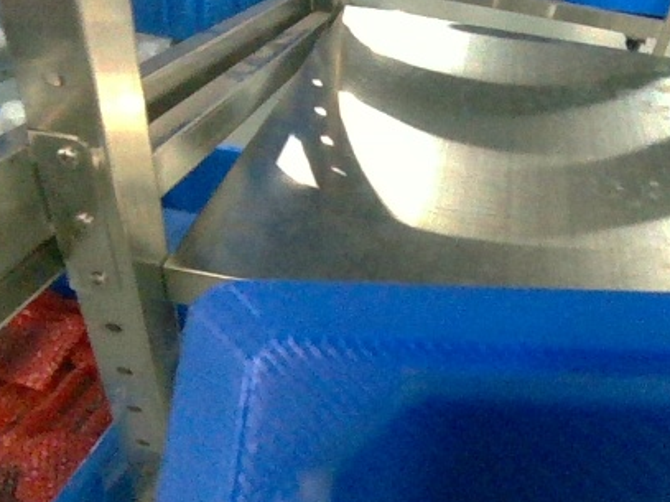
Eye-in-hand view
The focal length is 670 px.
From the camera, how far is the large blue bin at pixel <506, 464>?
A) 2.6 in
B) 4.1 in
A) 2.6 in
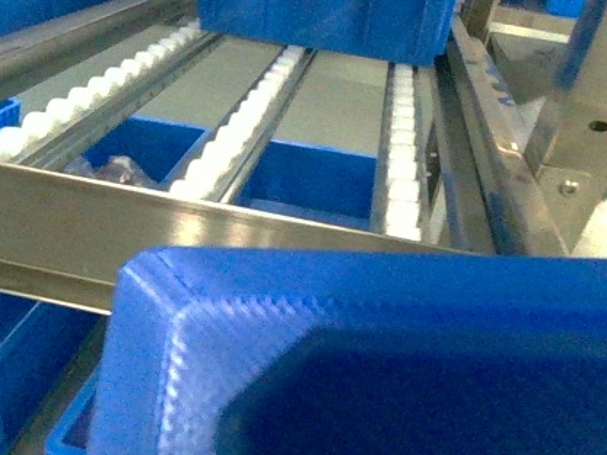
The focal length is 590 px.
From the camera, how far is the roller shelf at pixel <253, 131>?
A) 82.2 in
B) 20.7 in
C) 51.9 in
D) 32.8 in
B) 20.7 in
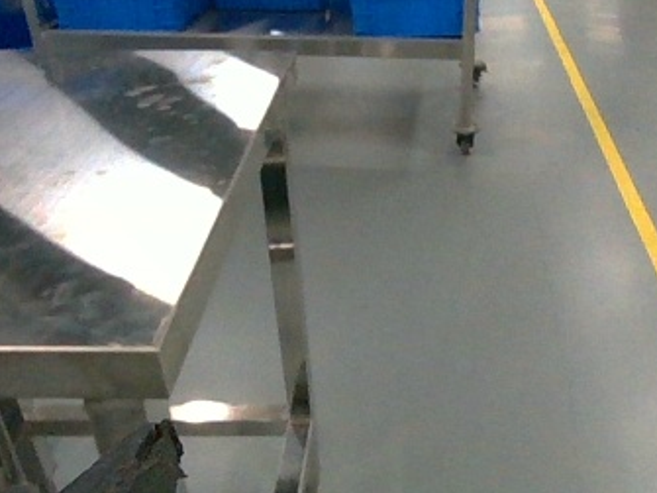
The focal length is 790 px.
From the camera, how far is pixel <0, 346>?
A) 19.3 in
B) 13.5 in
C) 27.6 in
A) 19.3 in
